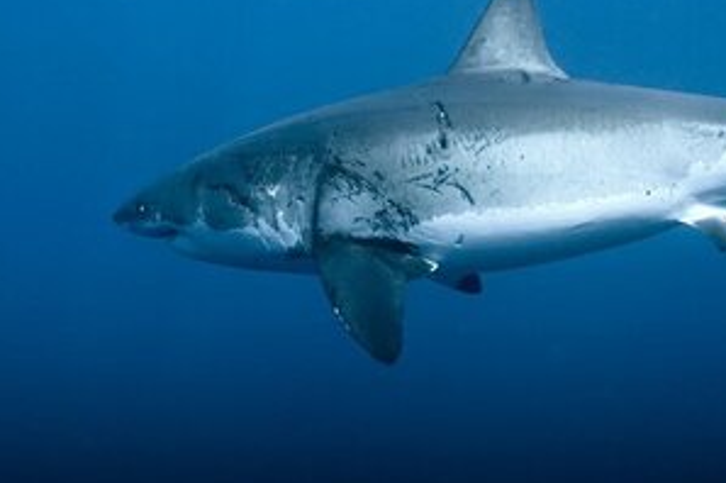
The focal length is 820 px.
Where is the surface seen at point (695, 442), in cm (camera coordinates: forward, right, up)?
(1411, 534, -322)

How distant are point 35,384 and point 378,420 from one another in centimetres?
1391

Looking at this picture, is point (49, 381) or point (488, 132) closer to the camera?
point (488, 132)

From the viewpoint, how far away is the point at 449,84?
555cm

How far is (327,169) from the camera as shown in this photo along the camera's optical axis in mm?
4941

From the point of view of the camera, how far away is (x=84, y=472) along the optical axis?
1186 cm

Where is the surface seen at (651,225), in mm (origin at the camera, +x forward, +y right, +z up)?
(5334, 1797, 108)

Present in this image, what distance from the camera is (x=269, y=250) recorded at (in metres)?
5.10

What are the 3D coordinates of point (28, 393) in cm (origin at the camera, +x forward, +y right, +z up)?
(2356, -984, -449)

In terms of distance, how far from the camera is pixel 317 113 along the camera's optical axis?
5.48m

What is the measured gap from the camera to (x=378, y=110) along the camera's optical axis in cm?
516

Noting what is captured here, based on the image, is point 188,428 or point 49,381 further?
point 49,381

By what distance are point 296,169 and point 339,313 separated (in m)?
1.16

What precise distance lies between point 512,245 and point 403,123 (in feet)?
3.23

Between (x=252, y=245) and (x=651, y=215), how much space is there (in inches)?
97.2

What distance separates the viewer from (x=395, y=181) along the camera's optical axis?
4.87 m

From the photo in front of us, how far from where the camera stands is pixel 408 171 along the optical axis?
4868mm

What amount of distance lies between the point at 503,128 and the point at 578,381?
20715 millimetres

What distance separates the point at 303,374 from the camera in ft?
90.1

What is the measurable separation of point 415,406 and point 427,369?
8689 millimetres

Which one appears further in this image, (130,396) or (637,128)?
(130,396)

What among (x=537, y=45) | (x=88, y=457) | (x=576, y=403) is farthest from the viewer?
(x=576, y=403)

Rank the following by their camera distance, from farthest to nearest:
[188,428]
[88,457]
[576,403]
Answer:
1. [576,403]
2. [188,428]
3. [88,457]
